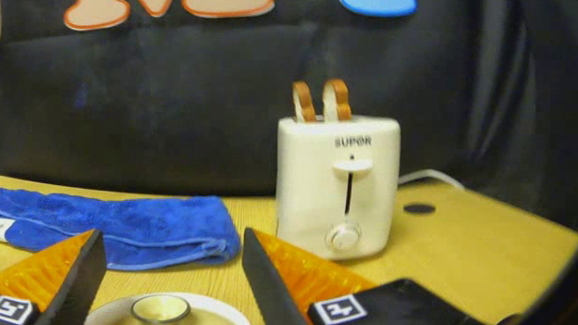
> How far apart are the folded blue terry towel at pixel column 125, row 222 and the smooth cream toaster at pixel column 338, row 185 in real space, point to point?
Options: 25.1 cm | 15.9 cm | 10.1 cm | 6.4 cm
25.1 cm
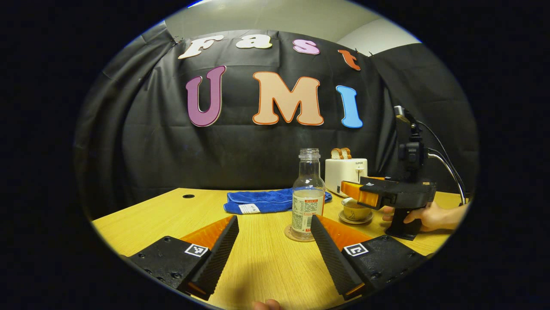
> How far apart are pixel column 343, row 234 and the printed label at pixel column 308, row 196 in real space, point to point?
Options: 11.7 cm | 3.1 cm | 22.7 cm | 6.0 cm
11.7 cm
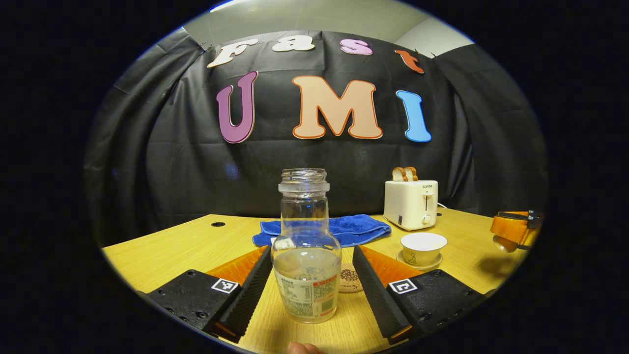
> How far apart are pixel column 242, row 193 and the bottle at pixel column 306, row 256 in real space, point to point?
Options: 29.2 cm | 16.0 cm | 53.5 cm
53.5 cm
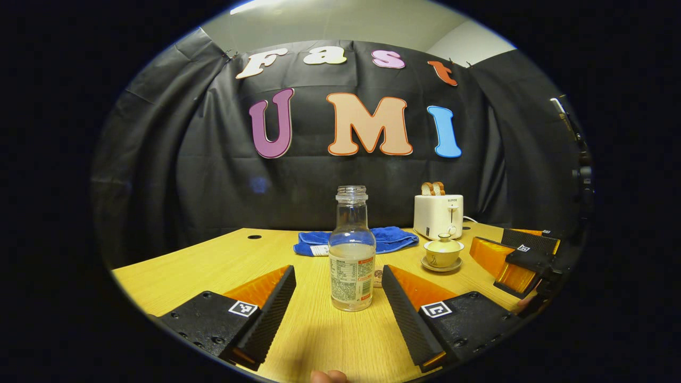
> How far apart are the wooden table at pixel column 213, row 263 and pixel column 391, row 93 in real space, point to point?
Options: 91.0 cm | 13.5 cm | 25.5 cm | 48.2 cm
91.0 cm
